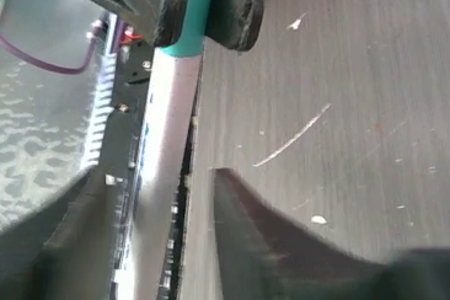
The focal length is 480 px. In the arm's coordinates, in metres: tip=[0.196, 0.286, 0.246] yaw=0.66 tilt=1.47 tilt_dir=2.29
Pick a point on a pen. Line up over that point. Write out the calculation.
Pen: at (177, 63)
Going straight down, the gripper lands at: (159, 176)
Gap right in the picture ≈ 0.023 m
Gap up in the picture ≈ 0.014 m
Picture right, in the arm's axes = (cos(yaw), sin(yaw)) = (cos(0.66), sin(0.66)) = (0.790, 0.613)
Picture up, in the arm's axes = (-sin(yaw), cos(yaw)) = (-0.613, 0.790)
Move = gap right × picture right + gap up × picture up = 0.023 × (0.790, 0.613) + 0.014 × (-0.613, 0.790) = (0.010, 0.025) m
New position = tip + move = (0.196, 0.286) + (0.010, 0.025) = (0.206, 0.311) m
Distance to move = √(0.010² + 0.025²) = 0.027 m
Lined up to begin with (within 0.02 m)? 0.027 ≥ 0.02, so no
